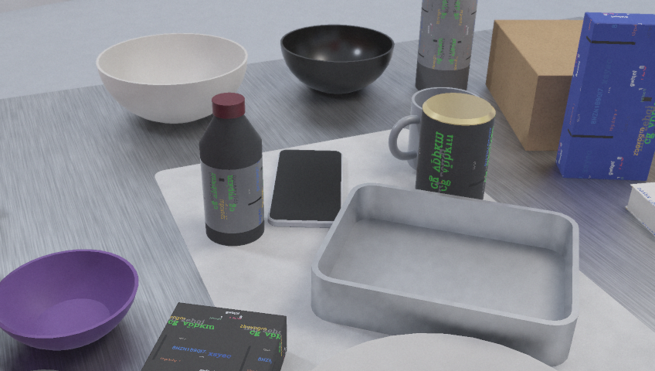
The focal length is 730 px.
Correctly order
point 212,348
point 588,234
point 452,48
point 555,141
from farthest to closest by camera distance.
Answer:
point 452,48 → point 555,141 → point 588,234 → point 212,348

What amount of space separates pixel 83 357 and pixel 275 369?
15.7 cm

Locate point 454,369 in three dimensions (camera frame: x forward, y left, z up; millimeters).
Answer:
(554, -97, -139)

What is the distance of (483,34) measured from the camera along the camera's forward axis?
1291mm

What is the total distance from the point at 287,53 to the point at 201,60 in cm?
12.7

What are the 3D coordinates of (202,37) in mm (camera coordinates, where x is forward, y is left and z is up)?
(1028, 176, 209)

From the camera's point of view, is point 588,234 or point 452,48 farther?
point 452,48

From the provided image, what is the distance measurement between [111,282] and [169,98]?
0.311 metres

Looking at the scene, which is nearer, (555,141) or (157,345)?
(157,345)

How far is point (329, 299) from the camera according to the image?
0.604 metres

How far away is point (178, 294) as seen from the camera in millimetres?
644

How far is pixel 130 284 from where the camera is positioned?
0.612 meters

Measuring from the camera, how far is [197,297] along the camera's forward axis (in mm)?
641

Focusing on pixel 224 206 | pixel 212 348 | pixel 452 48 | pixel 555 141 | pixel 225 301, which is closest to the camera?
pixel 212 348

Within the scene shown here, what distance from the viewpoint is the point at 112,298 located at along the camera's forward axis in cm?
62.4

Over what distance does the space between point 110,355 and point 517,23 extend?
2.364 feet

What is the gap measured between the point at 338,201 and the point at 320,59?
40.2 centimetres

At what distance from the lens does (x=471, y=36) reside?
101.6 centimetres

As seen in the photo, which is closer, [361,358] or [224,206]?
[361,358]

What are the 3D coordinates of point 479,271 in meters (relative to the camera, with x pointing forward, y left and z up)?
(0.676, -0.141, -0.080)

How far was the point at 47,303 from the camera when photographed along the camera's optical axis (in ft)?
2.036

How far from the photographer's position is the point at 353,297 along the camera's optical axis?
59.6 cm

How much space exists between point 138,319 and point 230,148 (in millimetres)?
169
